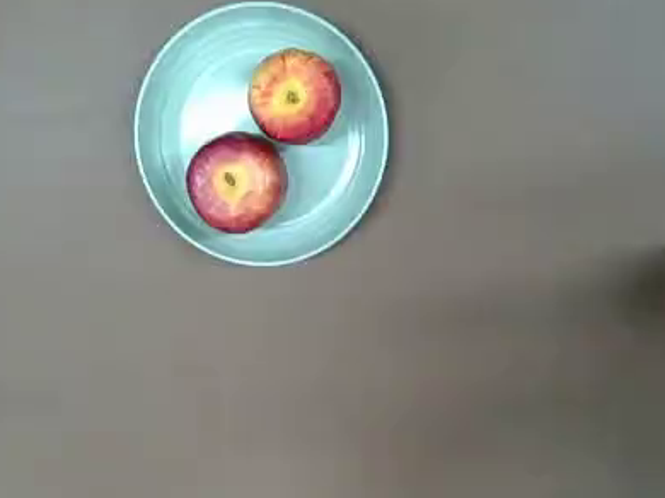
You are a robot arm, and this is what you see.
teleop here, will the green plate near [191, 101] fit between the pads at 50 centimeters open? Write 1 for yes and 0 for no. 1
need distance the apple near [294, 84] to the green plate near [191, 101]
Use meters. 0.105 meters or so.
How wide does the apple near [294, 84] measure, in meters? 0.064 meters wide.
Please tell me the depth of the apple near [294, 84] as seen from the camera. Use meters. It's 0.464 meters away.
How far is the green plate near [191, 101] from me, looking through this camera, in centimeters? It's about 52.8 centimeters away.
